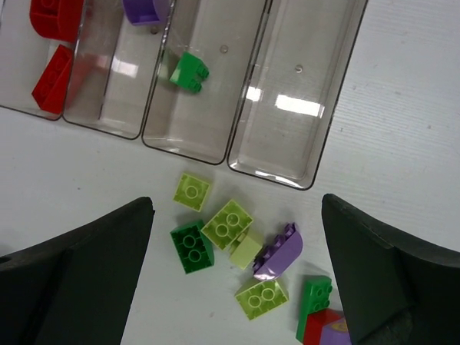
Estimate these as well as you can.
From the camera's view, which side of the gripper is the red lego @ (50, 91) on, left or right?
Options: right | left
-> left
To crop this photo so the purple curved brick @ (277, 257) stays in but the red lego @ (50, 91) is cut off, which side should I trim from, left or right?
Options: left | right
-> left
Pulling the small dark green plastic brick @ (318, 287) toward the side edge of the photo it's closest to: right or left?
Options: right | left
-> right
